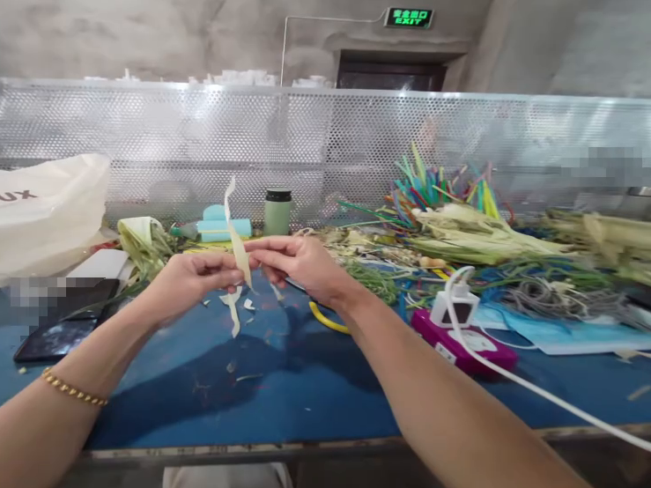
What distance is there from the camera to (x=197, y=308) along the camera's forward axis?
40.4 cm

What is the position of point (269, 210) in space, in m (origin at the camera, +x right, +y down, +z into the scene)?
(-0.143, -0.115, 0.696)

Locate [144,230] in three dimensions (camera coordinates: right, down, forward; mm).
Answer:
(-354, -30, 473)

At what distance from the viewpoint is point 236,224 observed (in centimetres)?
68.7

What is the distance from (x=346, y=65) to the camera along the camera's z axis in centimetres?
211.6

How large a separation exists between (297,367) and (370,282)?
9.39 inches

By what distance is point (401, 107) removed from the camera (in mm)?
948

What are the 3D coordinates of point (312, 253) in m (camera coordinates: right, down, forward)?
(-0.016, 0.014, 0.315)

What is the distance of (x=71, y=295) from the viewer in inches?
13.01

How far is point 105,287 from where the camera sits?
0.369 m

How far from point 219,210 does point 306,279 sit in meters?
0.526

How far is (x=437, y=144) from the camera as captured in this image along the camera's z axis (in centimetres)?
84.6

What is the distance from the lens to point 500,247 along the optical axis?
2.181ft

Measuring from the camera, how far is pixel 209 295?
0.439 metres
